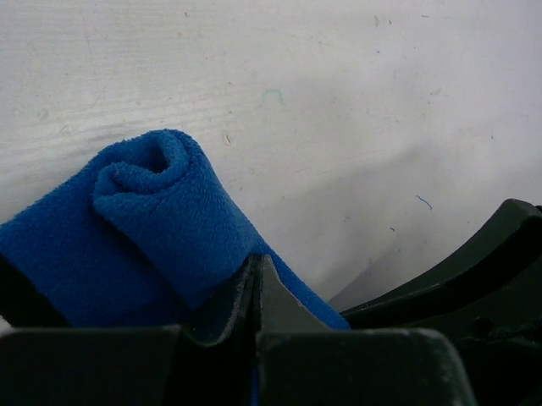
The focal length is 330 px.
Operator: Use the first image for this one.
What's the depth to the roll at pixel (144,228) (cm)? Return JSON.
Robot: {"result_cm": 10.1}
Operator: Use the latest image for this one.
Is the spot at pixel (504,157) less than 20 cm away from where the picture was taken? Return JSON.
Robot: {"result": false}
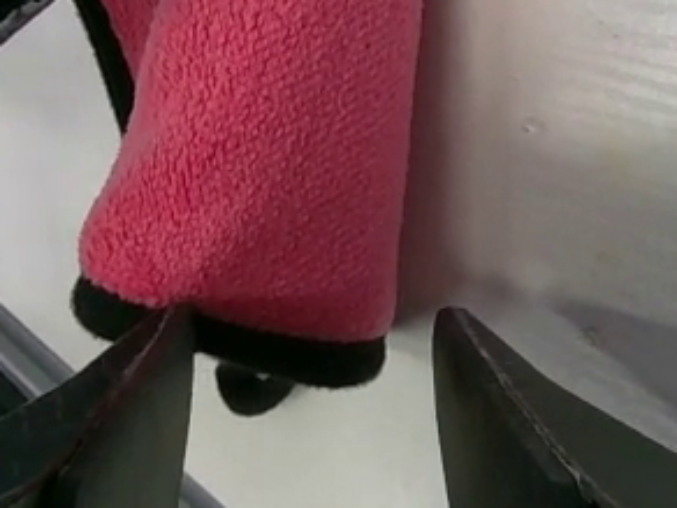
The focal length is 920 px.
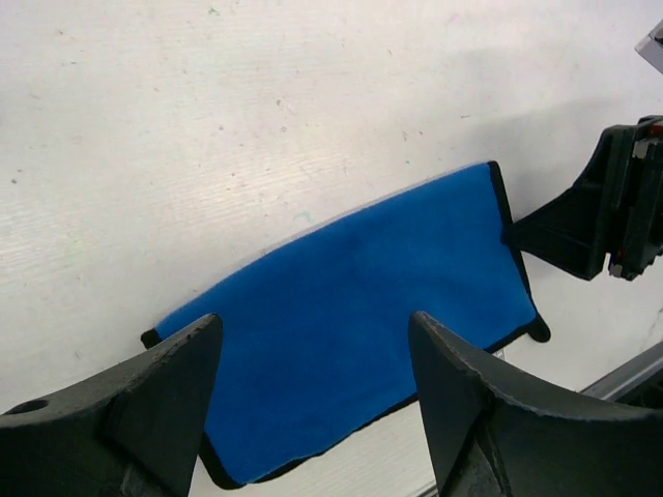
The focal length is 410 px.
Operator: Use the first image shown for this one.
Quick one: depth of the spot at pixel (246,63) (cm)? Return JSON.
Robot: {"result_cm": 16.2}
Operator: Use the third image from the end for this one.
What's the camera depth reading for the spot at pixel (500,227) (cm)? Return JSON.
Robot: {"result_cm": 14.8}
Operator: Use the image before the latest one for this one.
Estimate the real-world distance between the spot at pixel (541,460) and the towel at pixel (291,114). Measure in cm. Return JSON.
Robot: {"result_cm": 7.2}
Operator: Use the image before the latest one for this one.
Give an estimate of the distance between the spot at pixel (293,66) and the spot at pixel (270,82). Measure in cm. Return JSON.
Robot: {"result_cm": 0.4}
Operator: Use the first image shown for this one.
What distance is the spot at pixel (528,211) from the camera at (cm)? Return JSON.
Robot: {"result_cm": 13.9}
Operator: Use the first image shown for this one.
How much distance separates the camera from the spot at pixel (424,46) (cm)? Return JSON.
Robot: {"result_cm": 25.2}
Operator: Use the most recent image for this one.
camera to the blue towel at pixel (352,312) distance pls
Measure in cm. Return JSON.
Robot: {"result_cm": 28.3}
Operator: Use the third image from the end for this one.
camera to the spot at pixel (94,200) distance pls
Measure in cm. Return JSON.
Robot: {"result_cm": 10.1}
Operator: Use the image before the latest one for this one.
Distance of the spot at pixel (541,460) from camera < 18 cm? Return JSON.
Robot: {"result": true}
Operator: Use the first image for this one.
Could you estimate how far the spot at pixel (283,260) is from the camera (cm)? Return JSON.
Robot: {"result_cm": 16.1}
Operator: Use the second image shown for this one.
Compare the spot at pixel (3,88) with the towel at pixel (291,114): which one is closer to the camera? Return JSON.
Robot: {"result": "towel at pixel (291,114)"}
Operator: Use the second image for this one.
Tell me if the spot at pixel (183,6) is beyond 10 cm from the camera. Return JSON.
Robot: {"result": true}
